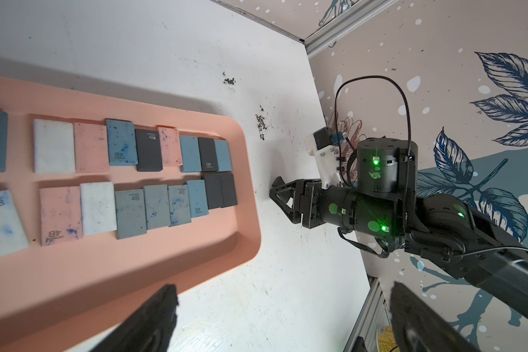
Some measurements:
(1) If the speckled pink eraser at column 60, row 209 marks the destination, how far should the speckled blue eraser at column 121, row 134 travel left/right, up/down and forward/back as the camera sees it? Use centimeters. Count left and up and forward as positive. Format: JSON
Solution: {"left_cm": 2.0, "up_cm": -6.6, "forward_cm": -4.4}
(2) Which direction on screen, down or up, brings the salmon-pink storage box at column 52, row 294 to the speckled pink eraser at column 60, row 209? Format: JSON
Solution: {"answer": "up"}
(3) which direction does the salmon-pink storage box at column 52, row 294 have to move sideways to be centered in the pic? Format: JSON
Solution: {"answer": "right"}
